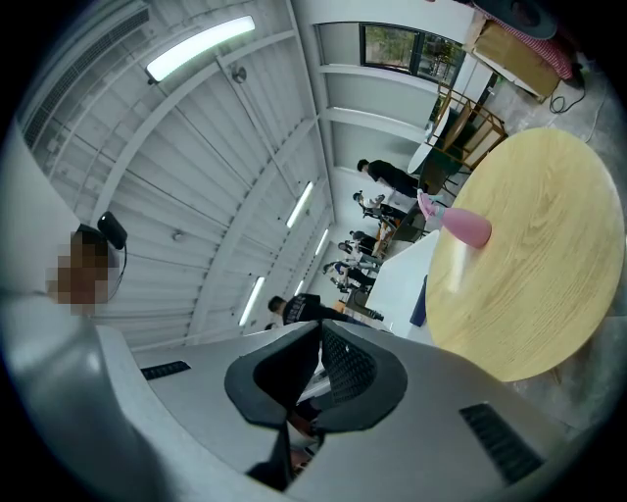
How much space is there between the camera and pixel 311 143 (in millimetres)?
2860

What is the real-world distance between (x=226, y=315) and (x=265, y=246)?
5.342 ft

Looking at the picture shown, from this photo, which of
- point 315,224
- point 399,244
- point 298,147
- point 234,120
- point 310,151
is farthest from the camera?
point 315,224

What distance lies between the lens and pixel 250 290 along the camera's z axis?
3.067m

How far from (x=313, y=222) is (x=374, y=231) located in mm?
1910

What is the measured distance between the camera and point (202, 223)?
60.80 inches

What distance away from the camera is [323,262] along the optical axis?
13.708 feet

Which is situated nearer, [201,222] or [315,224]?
[201,222]

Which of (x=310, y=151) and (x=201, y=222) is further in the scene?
(x=310, y=151)

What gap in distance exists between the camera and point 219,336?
2.416 metres

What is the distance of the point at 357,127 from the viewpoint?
246.9 cm

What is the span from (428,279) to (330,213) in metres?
4.119

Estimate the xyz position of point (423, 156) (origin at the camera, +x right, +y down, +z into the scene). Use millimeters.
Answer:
(1526, -1316, 1645)

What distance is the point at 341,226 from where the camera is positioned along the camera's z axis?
4731 mm

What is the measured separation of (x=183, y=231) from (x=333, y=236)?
4.124m

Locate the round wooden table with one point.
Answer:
(534, 295)

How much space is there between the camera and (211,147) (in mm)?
1224

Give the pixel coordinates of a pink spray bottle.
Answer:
(462, 226)

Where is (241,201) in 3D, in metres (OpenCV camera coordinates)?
(-1.125, -0.695, 2.008)
